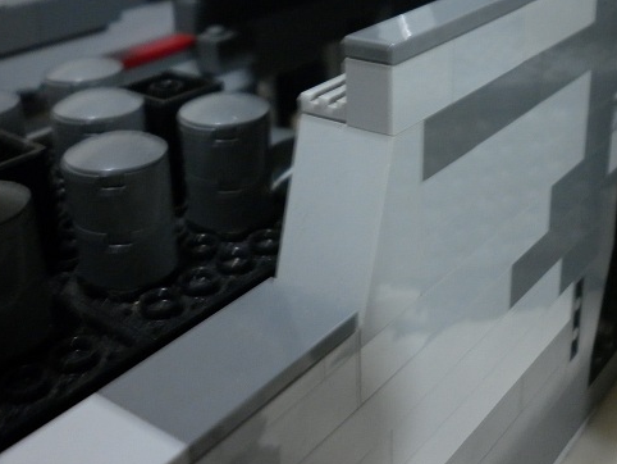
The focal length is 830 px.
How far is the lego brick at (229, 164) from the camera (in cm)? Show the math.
Endpoints: (224, 92), (224, 236)
Actual size ≈ 2.5 cm
Size in pixels = 236 - 92 = 144 px
Depth = focal length * actual size / size in pixels = 830 * 2.5 / 144 = 14.4 cm
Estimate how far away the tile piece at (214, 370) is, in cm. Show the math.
Endpoints: (103, 394), (356, 316)
Actual size ≈ 3.4 cm
Size in pixels = sqrt((356 - 103)^2 + (394 - 316)^2) = 265 px
Depth = focal length * actual size / size in pixels = 830 * 3.4 / 265 = 10.6 cm
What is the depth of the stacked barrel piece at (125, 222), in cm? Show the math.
Endpoints: (118, 130), (118, 295)
Actual size ≈ 2.6 cm
Size in pixels = 295 - 130 = 165 px
Depth = focal length * actual size / size in pixels = 830 * 2.6 / 165 = 13.1 cm
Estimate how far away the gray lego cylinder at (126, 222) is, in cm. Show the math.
Endpoints: (119, 130), (119, 295)
Actual size ≈ 2.6 cm
Size in pixels = 295 - 130 = 165 px
Depth = focal length * actual size / size in pixels = 830 * 2.6 / 165 = 13.1 cm
